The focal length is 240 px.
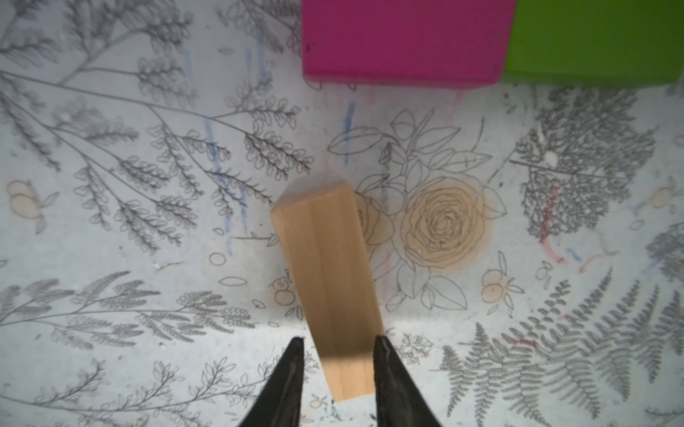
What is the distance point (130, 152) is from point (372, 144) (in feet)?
0.286

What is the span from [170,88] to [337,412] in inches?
6.28

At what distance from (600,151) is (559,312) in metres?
0.074

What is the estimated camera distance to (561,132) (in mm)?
94

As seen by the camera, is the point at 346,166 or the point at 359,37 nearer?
the point at 359,37

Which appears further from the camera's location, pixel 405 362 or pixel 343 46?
pixel 405 362

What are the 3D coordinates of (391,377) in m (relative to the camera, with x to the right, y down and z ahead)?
(0.016, 0.046, 0.071)

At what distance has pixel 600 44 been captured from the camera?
0.074 metres

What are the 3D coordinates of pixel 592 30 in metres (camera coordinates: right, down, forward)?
(0.077, -0.052, 0.073)

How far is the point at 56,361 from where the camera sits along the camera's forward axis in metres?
0.109

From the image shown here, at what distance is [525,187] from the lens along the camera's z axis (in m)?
0.100

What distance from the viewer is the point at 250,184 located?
0.091 meters

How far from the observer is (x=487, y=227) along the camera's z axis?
10.4cm

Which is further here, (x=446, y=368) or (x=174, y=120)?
(x=446, y=368)

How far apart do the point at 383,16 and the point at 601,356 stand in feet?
0.635

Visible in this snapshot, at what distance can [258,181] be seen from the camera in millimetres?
91

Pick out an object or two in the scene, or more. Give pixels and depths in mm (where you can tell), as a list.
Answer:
- green block (595,41): 74 mm
- tan wood block (327,281)
- magenta block (403,41): 70 mm

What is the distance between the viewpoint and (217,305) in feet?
0.348
